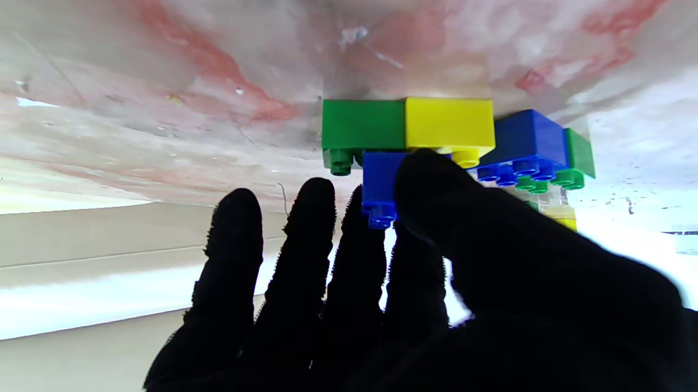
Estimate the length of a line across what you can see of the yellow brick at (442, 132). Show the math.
Physical span ≈ 3.3 cm
Endpoints: (405, 131), (493, 134)
Span in the image = √((493 − 405)² + (134 − 131)²) = 88 px
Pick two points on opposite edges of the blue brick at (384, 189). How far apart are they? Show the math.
Physical span ≈ 3.0 cm
Endpoints: (383, 229), (385, 152)
Span in the image = √((385 − 383)² + (229 − 152)²) = 77 px
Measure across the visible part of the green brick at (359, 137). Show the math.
Physical span ≈ 3.1 cm
Endpoints: (322, 137), (404, 137)
Span in the image = 404 − 322 = 82 px
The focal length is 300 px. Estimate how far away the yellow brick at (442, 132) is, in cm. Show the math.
Distance = focal length × physical span / span in the image = 300 × 3.3 / 88 = 11.2 cm
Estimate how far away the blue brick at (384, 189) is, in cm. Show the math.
Distance = focal length × physical span / span in the image = 300 × 3.0 / 77 = 11.7 cm
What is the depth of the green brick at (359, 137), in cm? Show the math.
Distance = focal length × physical span / span in the image = 300 × 3.1 / 82 = 11.3 cm
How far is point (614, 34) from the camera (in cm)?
7.7
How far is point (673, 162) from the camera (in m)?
0.178
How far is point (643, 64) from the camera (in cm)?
8.8
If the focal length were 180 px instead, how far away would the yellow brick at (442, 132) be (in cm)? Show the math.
Distance = focal length × physical span / span in the image = 180 × 3.3 / 88 = 6.8 cm
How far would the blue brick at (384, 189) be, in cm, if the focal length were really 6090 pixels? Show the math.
Distance = focal length × physical span / span in the image = 6090 × 3.0 / 77 = 237.3 cm
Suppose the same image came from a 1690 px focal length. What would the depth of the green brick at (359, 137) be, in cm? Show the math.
Distance = focal length × physical span / span in the image = 1690 × 3.1 / 82 = 63.9 cm
